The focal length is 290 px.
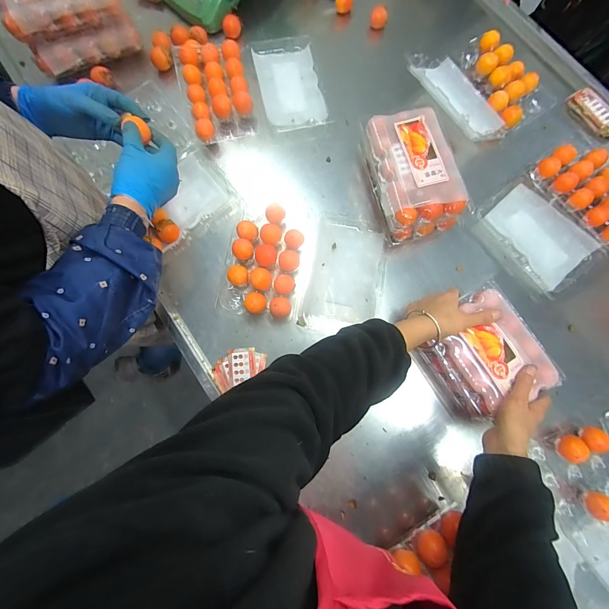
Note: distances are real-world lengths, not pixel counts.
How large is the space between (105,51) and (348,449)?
98.1 cm

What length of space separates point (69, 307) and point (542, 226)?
0.805 meters

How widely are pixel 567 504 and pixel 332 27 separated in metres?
1.174

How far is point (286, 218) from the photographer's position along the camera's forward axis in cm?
61.6

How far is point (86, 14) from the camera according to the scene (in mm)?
595

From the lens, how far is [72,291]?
1.062 ft

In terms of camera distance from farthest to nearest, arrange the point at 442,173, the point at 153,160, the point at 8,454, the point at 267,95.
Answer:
the point at 8,454
the point at 267,95
the point at 442,173
the point at 153,160

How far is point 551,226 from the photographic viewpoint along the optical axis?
595 mm

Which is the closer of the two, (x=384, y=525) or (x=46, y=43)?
(x=384, y=525)

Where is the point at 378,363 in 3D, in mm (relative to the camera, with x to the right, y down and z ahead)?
(89, 71, 351)

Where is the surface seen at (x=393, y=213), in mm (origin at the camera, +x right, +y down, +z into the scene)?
(159, -162, 522)

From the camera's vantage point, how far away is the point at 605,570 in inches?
19.39

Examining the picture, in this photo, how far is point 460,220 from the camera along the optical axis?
1.901ft

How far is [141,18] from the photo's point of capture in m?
0.718

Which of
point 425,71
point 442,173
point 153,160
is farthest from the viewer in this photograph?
point 425,71

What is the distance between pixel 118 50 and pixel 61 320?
699 millimetres

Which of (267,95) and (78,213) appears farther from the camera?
(267,95)

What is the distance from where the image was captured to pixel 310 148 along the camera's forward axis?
650 mm

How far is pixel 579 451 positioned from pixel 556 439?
0.104 ft

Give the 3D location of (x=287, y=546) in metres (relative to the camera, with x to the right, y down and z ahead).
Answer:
(-0.010, 0.146, 0.177)

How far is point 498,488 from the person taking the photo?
0.374 metres

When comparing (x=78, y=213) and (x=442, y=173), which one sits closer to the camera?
(x=78, y=213)

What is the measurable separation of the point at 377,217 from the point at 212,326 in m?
0.403
